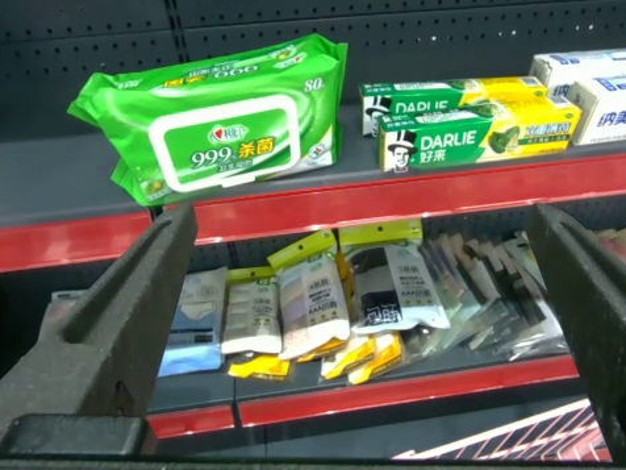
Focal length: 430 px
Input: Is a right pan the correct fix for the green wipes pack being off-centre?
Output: no
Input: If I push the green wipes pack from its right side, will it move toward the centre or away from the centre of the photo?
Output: away from the centre
